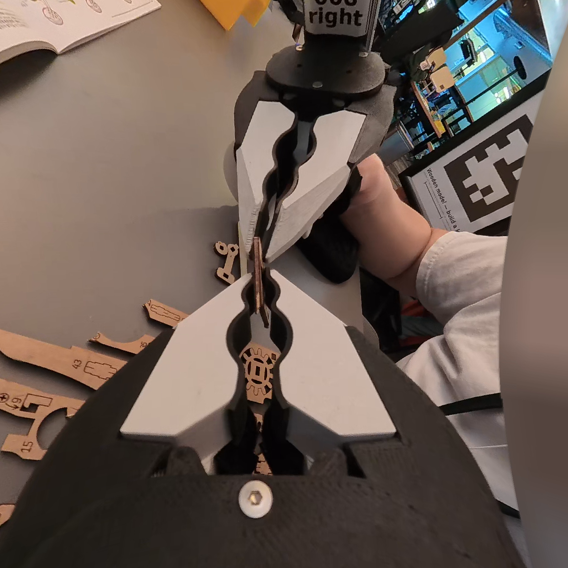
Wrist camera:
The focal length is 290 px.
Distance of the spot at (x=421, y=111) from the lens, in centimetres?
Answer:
The range from the camera to the spot at (x=421, y=111) is 432.6 centimetres.
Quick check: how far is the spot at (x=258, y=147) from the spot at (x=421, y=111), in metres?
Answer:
The Euclidean distance from the spot at (x=258, y=147) to the spot at (x=421, y=111) measures 5.138 metres.
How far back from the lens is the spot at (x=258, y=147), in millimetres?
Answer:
From the viewpoint of this photo, the spot at (x=258, y=147) is 158 millimetres away.
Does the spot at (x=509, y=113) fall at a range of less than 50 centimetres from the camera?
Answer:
no
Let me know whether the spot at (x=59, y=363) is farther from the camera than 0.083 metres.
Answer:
yes
